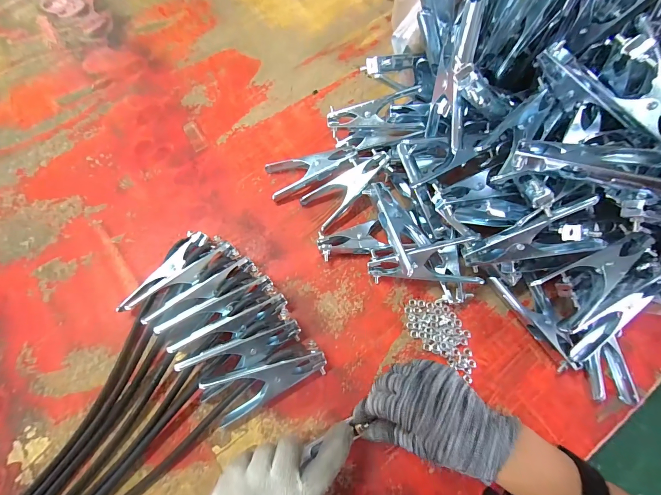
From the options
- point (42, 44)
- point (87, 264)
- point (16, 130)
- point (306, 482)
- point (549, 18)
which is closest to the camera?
point (306, 482)

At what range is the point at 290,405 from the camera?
0.362 meters

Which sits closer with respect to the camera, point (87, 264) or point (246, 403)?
point (246, 403)

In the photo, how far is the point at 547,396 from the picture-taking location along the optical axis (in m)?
0.365

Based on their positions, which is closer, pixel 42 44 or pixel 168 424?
pixel 168 424

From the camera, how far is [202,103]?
1.705ft

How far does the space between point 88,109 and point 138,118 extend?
3.57 inches

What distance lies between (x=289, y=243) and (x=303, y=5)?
1.650ft

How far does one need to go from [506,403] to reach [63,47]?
92.0 centimetres

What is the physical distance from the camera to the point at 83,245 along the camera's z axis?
1.438ft

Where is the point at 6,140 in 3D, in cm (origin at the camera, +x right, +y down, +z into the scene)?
(-52.3, -17.3, 49.8)

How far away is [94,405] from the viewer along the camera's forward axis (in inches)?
14.19

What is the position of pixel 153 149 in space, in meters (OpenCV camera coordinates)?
(-0.283, -0.157, 0.493)

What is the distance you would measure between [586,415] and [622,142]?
30.7 centimetres

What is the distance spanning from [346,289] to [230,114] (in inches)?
13.83

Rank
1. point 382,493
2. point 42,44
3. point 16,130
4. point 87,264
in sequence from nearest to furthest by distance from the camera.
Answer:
point 382,493
point 87,264
point 16,130
point 42,44

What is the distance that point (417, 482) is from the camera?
338mm

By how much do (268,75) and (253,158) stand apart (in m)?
0.172

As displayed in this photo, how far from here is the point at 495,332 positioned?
0.390 meters

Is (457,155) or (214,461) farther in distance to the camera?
(457,155)

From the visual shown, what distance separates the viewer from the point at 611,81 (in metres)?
0.328

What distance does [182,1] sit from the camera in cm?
61.0

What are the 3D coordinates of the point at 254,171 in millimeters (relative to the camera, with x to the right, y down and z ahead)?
(-117, -117, 474)
